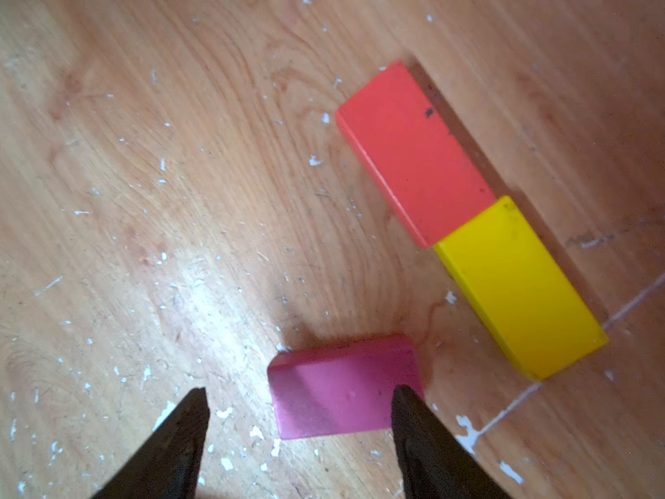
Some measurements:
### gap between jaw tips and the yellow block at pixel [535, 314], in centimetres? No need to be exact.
About 9 centimetres.

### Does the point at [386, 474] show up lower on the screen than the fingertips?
Yes.

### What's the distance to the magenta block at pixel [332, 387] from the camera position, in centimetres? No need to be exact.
About 11 centimetres.

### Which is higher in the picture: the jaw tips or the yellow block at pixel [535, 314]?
The yellow block at pixel [535, 314].

